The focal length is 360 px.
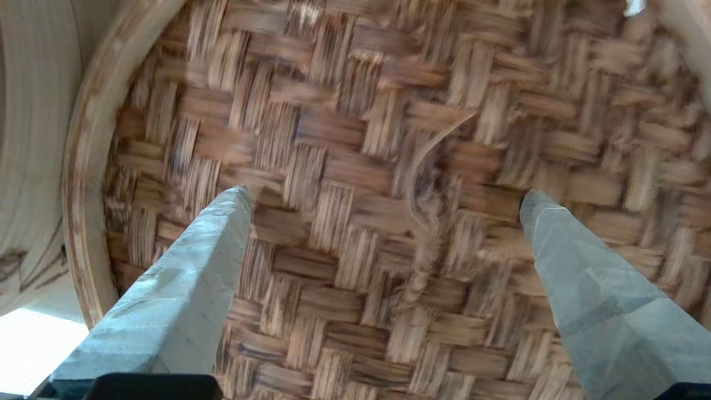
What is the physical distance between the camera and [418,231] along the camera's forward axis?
0.452ft

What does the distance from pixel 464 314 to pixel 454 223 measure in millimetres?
38

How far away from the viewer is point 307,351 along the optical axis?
15.0cm

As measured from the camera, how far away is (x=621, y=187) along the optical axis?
0.457 feet

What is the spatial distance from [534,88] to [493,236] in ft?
0.191

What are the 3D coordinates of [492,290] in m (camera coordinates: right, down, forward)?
(0.053, 0.035, 0.140)

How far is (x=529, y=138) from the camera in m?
0.136

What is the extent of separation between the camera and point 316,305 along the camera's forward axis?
0.146 m

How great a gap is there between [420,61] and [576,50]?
60 mm

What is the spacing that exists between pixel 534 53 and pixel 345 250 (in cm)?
10.3

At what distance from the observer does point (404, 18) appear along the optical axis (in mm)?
130

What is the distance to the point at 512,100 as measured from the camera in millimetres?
134

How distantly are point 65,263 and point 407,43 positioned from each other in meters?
0.186

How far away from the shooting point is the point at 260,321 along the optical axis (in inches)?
5.87

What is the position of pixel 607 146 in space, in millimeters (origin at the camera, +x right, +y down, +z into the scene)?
(98, -21, 137)

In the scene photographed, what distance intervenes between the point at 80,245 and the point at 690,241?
9.74 inches

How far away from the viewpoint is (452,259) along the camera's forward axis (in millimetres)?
139

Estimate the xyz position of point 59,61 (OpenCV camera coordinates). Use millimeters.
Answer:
(-110, -52, 130)
